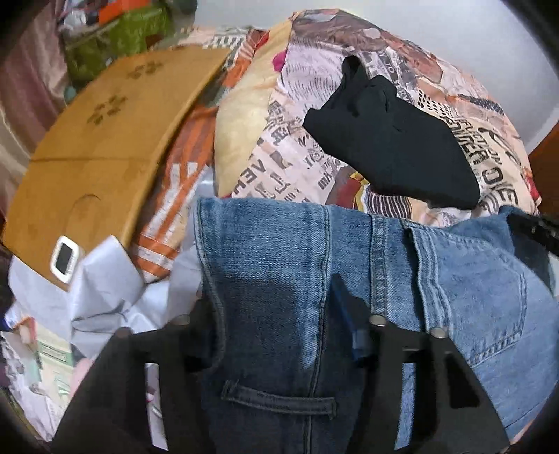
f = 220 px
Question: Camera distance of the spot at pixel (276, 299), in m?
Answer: around 0.104 metres

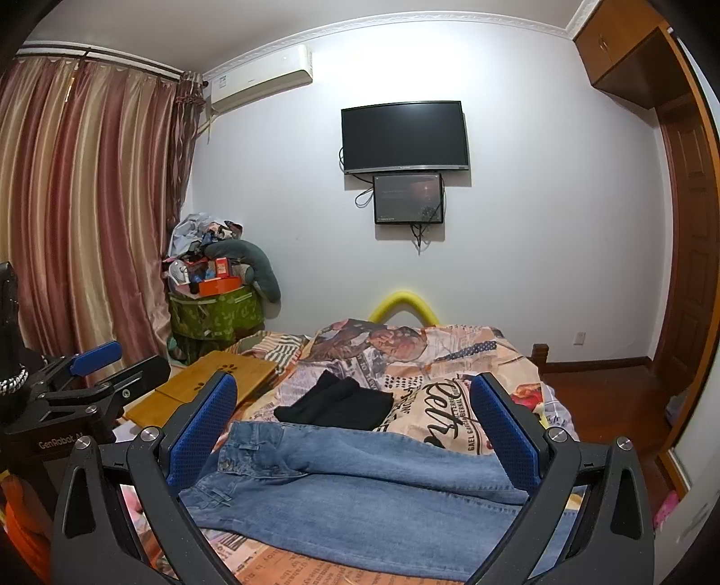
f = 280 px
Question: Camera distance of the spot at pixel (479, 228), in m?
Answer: around 1.442 metres

